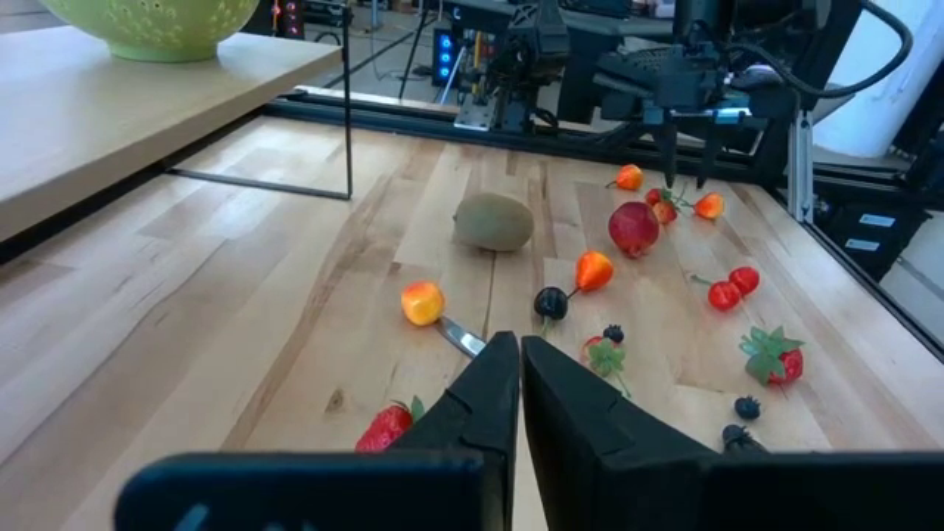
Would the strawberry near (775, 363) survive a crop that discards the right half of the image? no
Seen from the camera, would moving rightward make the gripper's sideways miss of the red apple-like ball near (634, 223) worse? no
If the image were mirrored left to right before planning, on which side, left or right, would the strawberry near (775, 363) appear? left
